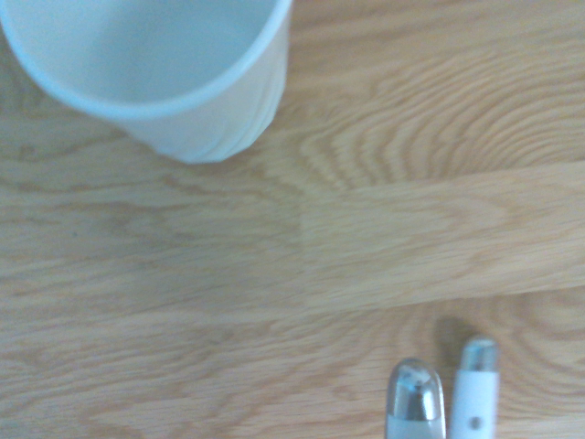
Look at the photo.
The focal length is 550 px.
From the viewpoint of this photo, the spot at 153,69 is 248 mm away.
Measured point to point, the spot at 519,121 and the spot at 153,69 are 161 mm apart.
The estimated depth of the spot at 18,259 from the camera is 242 mm.
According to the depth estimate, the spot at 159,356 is 237 mm from the camera.
